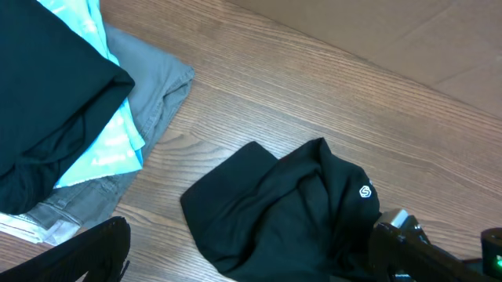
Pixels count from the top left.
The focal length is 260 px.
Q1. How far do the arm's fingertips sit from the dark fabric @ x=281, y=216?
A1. 30.1 centimeters

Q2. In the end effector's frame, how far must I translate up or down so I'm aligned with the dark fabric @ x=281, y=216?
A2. 19.7 centimeters down

